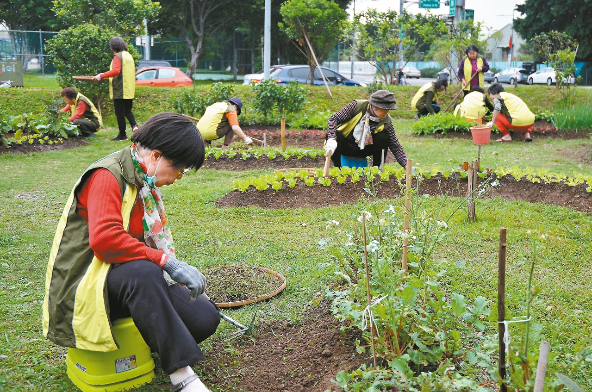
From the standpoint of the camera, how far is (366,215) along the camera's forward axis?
7.41 feet

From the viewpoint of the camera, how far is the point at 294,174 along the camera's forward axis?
550cm

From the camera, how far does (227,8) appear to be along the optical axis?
27.0 m

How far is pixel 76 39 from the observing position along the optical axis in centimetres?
1052

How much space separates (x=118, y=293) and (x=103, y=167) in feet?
1.63

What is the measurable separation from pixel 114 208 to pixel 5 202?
389 cm

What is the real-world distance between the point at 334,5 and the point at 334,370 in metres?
13.4

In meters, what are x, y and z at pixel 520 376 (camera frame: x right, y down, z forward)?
(0.74, 0.60, 1.67)

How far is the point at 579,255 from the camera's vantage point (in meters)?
3.64

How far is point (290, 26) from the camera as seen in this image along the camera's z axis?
47.1 feet

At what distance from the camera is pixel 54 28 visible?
32562mm

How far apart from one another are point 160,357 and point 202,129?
594 centimetres

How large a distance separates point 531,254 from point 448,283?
2.92 feet

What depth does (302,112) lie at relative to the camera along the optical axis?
1075 cm

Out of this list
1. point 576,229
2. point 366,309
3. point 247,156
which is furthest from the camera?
point 247,156

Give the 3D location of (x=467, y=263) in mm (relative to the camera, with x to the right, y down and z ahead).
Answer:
(1194, 471, 3523)

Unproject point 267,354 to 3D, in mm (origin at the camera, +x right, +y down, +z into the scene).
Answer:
(-139, 781, 2488)

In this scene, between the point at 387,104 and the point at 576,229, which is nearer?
the point at 576,229

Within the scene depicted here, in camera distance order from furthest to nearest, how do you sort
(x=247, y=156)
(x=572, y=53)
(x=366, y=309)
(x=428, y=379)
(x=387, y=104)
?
(x=572, y=53) → (x=247, y=156) → (x=387, y=104) → (x=366, y=309) → (x=428, y=379)

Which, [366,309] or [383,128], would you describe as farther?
[383,128]

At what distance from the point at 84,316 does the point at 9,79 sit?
15819 mm

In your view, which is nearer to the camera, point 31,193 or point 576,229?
point 576,229

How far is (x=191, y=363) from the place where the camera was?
2.02 meters
